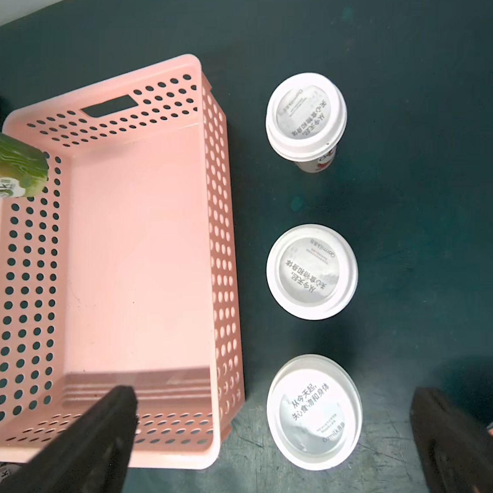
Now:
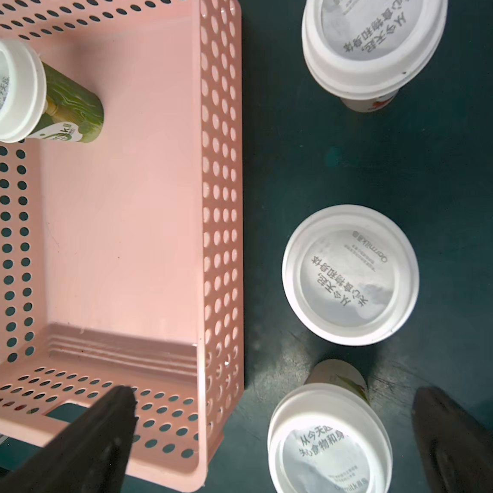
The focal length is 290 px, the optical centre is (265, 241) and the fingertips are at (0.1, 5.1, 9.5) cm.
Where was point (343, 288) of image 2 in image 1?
[310, 280]
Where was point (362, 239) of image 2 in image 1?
[317, 244]
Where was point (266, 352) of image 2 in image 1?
[261, 363]
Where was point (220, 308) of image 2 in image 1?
[223, 317]
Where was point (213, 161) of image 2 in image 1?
[213, 210]
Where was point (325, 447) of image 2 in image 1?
[311, 405]
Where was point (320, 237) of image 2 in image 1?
[290, 246]
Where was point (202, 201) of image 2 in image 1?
[208, 235]
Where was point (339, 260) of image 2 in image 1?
[304, 261]
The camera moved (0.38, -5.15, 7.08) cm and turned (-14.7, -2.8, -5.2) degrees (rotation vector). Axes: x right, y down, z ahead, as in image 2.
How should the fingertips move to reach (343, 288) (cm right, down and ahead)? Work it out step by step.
In image 1: (310, 280)
Lens distortion: small
With the camera's turn undone = (310, 280) rotated by (14.7, 2.8, 5.2) degrees = (324, 210)
Parallax in y = 210 - 288 = -78 px
Pixels from centre = 210 - 241 = -31 px
Depth = (focal length * move down - pixels from centre * move ahead) / parallax = (290 * (-5.15) - (-31) * 7.08) / (-78) = (-1493.5 - (-219.48)) / (-78) = -1274.02 / (-78) = 16.3 cm
Right of the camera = (x - centre x) * depth / focal length = (343 - 265) * 16.3 / 290 = 4.4 cm
Down from the camera = (y - centre y) * depth / focal length = (288 - 241) * 16.3 / 290 = 2.6 cm
Offset = (right, down, depth) - fingertips = (4.4, 2.6, 16.3) - (0.1, 5.1, 9.5) = (4.3, -2.5, 6.8) cm
Would the fingertips close on that exact spot? no
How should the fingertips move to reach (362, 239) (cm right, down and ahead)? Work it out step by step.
In image 1: (317, 244)
Lens distortion: small
With the camera's turn undone = (317, 244) rotated by (14.7, 2.8, 5.2) degrees = (337, 173)
Parallax in y = 173 - 239 = -66 px
Pixels from centre = 173 - 241 = -68 px
Depth = (focal length * move down - pixels from centre * move ahead) / parallax = (290 * (-5.15) - (-68) * 7.08) / (-66) = (-1493.5 - (-481.44)) / (-66) = -1012.06 / (-66) = 15.3 cm
Right of the camera = (x - centre x) * depth / focal length = (362 - 265) * 15.3 / 290 = 5.1 cm
Down from the camera = (y - centre y) * depth / focal length = (239 - 241) * 15.3 / 290 = -0.1 cm
Offset = (right, down, depth) - fingertips = (5.1, -0.1, 15.3) - (0.1, 5.1, 9.5) = (5.0, -5.2, 5.8) cm
Would the fingertips close on that exact spot? no
